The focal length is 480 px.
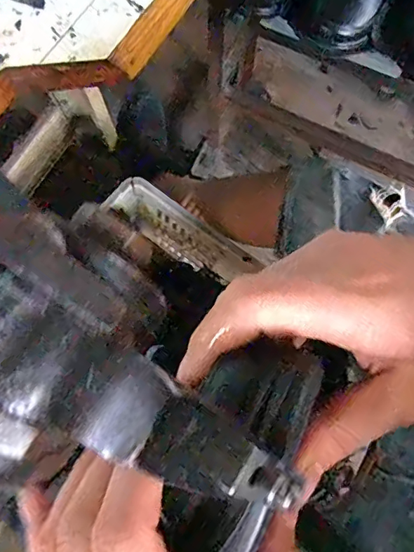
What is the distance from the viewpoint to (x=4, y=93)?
0.397 metres

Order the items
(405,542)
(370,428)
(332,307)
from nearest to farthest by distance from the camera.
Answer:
(332,307) → (370,428) → (405,542)

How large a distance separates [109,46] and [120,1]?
0.049m

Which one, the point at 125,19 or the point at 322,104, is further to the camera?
the point at 322,104

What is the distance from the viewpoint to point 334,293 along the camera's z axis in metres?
0.180

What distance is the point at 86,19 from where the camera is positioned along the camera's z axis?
1.299 feet

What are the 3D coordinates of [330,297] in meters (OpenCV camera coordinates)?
(0.046, 0.007, 0.180)

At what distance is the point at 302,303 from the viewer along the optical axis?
0.179 metres

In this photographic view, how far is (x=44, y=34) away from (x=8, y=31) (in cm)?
3.3

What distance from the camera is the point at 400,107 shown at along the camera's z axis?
45.75 inches

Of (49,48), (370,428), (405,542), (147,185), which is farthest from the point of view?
(147,185)

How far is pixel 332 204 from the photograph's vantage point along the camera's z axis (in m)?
0.593

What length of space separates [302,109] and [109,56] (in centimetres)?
92.9

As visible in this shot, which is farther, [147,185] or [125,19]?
[147,185]

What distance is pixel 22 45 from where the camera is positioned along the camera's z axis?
38.9 cm

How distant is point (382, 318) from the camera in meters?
0.181

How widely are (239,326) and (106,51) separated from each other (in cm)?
31.3

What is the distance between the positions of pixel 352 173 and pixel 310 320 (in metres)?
0.472

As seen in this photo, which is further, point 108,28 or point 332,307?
point 108,28

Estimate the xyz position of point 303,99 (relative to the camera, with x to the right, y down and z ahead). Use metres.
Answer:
(0.247, -0.452, 1.200)

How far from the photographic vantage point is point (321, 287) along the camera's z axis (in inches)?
7.12

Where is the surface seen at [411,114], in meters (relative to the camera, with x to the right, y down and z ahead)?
(0.501, -0.397, 1.158)

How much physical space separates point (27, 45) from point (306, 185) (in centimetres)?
37.6
